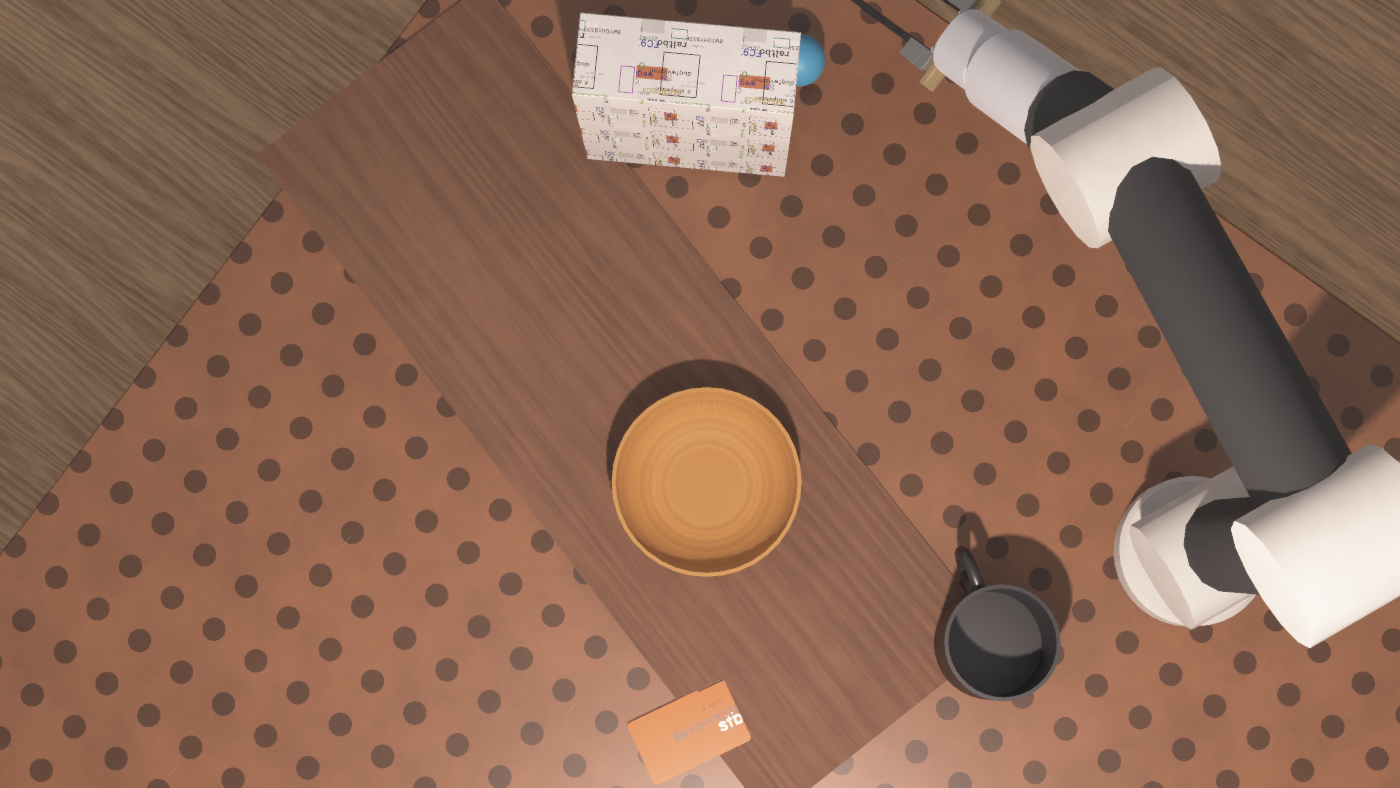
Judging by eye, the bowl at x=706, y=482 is 188 cm from the camera.
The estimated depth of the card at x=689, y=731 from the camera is 186 cm.
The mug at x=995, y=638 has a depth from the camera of 186 cm.
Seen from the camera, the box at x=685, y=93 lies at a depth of 170 cm.
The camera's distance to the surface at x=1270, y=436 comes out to 146 cm.
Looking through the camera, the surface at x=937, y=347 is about 190 cm away.
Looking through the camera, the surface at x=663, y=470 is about 188 cm away.
